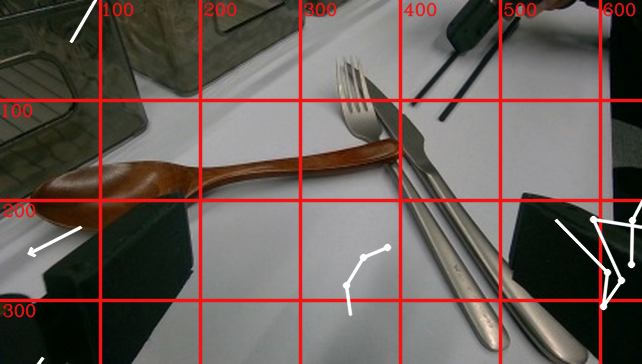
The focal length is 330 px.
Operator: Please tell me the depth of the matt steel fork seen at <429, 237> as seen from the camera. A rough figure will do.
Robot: roughly 17 centimeters
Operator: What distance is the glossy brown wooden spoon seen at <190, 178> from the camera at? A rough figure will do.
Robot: roughly 17 centimeters
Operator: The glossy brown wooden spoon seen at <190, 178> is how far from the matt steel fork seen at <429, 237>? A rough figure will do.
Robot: roughly 12 centimeters
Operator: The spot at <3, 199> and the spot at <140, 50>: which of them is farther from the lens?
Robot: the spot at <140, 50>
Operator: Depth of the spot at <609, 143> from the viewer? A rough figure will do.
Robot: roughly 24 centimeters
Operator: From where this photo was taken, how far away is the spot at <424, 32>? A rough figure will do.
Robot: roughly 33 centimeters
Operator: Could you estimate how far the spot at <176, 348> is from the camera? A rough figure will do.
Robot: roughly 13 centimeters
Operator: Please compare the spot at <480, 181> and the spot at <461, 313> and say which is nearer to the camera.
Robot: the spot at <461, 313>
